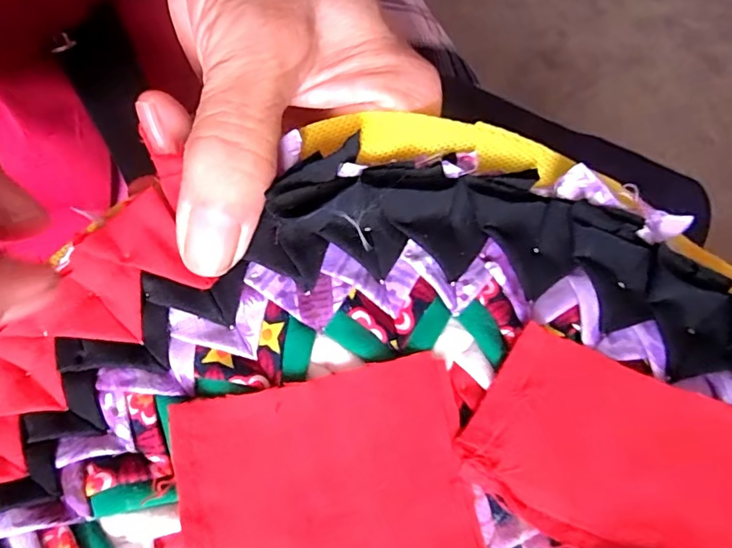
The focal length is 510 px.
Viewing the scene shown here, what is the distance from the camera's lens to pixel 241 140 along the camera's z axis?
121 mm

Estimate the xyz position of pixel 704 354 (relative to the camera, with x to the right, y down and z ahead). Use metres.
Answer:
(0.091, 0.022, 0.151)

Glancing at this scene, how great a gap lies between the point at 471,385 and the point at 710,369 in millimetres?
65

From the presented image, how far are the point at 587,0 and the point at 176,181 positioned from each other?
1.757 meters

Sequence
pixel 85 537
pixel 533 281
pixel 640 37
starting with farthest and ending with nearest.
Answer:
pixel 640 37
pixel 533 281
pixel 85 537

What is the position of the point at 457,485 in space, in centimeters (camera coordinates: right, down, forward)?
(2.2, 5.3, 13.1)

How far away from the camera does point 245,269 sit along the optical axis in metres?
0.138

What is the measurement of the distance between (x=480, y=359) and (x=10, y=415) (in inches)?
4.98

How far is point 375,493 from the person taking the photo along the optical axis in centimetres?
12.6

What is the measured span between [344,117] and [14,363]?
114mm

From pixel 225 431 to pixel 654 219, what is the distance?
5.27 inches

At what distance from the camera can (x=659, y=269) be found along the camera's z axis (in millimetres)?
150

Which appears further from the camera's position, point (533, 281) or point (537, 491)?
point (533, 281)

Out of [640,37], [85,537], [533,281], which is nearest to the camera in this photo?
[85,537]

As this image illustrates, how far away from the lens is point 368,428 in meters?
0.130

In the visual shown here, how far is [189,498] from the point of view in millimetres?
121

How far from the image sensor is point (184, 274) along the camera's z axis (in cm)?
13.3

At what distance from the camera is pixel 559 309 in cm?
15.0

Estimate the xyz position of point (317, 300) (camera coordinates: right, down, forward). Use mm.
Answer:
(-13, 7, 137)

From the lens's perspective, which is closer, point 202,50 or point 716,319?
point 202,50

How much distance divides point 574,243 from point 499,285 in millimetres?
26

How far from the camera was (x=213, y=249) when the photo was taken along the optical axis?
13.2 centimetres
